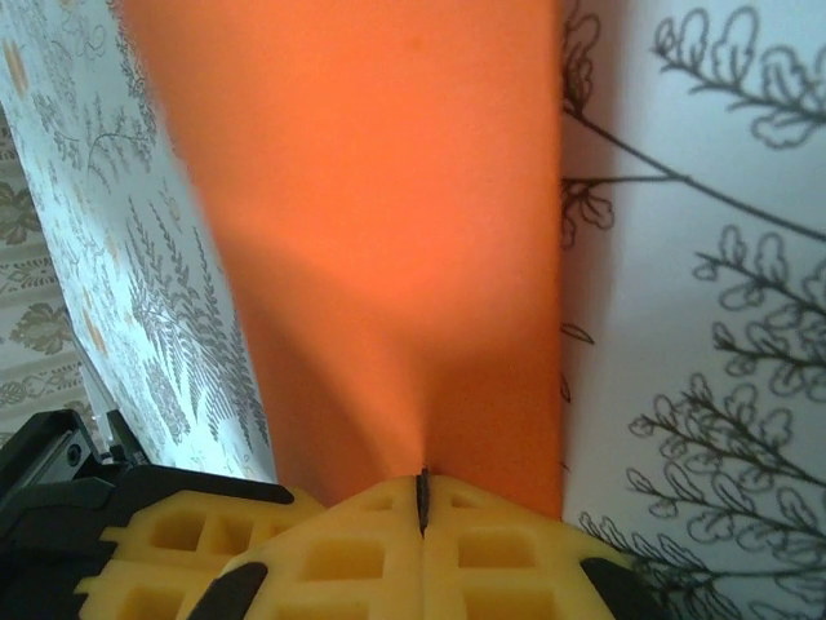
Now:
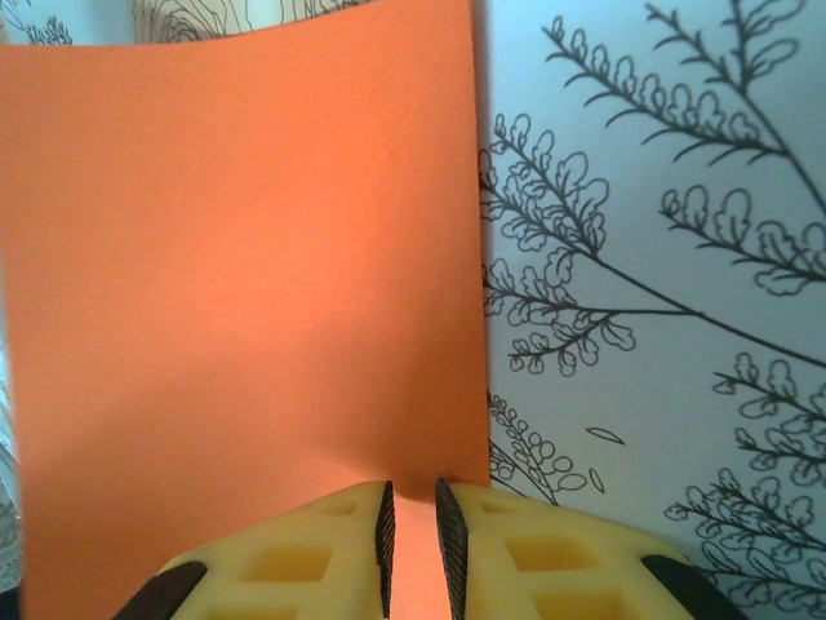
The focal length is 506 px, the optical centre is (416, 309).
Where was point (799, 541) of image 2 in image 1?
[771, 466]
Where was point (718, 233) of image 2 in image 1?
[715, 70]
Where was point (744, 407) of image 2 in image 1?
[725, 296]
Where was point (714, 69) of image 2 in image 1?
out of view
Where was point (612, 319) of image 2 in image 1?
[592, 191]
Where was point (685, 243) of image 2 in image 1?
[677, 88]
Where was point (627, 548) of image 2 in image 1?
on the gripper
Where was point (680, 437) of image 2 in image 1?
[653, 335]
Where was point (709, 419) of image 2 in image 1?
[685, 312]
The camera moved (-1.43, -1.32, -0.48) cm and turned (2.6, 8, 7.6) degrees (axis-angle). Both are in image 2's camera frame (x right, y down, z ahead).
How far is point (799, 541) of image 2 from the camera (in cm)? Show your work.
Match in image 1: (771, 466)
Lens distortion: small
Without the rotation = (771, 466) rotated by (-2.6, -8, -7.6) degrees = (695, 436)
Shift in y = 436 - 541 = -105 px
Pixels from centre = 436 - 309 = 127 px
Depth = (focal length · move down - pixels from centre · move ahead) / shift = (506 · (-1.32) - 127 · (-0.48)) / (-105) = (-667.92 - (-60.96)) / (-105) = -606.96 / (-105) = 5.8 cm
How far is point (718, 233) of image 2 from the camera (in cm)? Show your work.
Match in image 1: (715, 70)
Lens distortion: small
Without the rotation = (715, 70) rotated by (-2.6, -8, -7.6) degrees = (593, 82)
Shift in y = 82 - 233 = -151 px
Pixels from centre = 82 - 309 = -227 px
Depth = (focal length · move down - pixels from centre · move ahead) / shift = (506 · (-1.32) - (-227) · (-0.48)) / (-151) = (-667.92 - 108.96) / (-151) = -776.88 / (-151) = 5.1 cm
